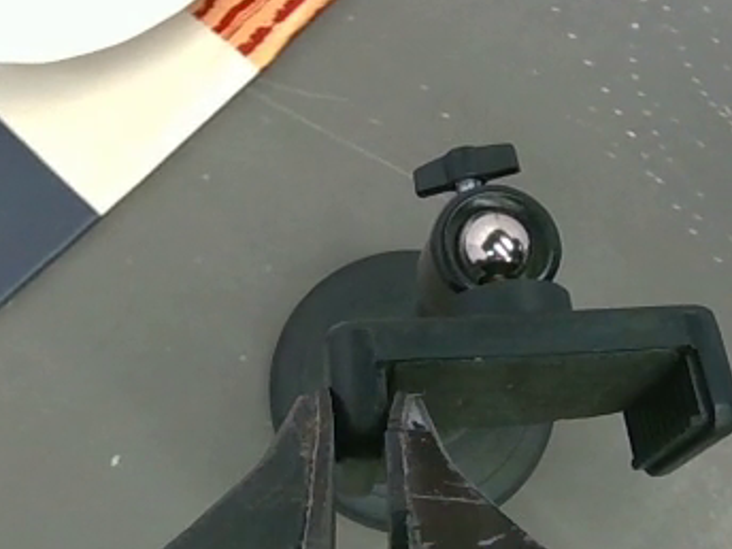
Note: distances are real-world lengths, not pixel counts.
The segment joining the spot at pixel x=235, y=413 and the spot at pixel x=86, y=430 has a length of six centimetres.
The vector from the spot at pixel x=639, y=537 to the spot at pixel x=252, y=7 has a length of twenty-eight centimetres.
From the viewpoint of this photo, the spot at pixel x=86, y=430 is thirty-two centimetres away.
The spot at pixel x=252, y=7 has a depth from the camera of thirty-seven centimetres.
The spot at pixel x=22, y=388 has a depth from the camera of thirty-two centimetres.
The distance between the lens and the spot at pixel x=688, y=256 is thirty-six centimetres.
